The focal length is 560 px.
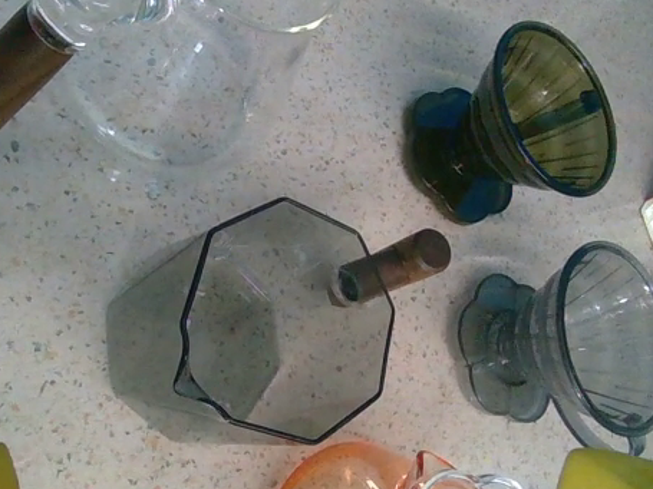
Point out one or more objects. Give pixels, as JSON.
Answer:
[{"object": "clear glass jug", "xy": [191, 58]}, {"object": "octagonal grey glass server", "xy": [284, 316]}]

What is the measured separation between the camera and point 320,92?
346 mm

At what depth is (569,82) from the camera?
0.366 metres

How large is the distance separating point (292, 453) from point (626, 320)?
0.716 ft

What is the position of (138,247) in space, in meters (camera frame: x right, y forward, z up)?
(-0.089, 0.259, -0.001)

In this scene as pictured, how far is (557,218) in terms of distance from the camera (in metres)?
0.452

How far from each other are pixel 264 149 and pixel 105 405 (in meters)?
0.159

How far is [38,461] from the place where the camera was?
0.699 feet

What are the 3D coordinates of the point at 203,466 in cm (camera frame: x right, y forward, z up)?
(-5.7, 25.1, -10.3)

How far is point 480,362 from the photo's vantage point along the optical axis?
350 mm

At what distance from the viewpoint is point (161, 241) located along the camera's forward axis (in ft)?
0.872

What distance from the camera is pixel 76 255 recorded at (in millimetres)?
242

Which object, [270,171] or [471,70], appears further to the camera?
[471,70]

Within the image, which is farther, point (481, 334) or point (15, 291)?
point (481, 334)

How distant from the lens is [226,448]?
25.9 cm

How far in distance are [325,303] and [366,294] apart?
0.019 metres

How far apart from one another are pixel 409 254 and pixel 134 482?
0.154 m

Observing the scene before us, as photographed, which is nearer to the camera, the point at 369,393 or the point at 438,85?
the point at 369,393
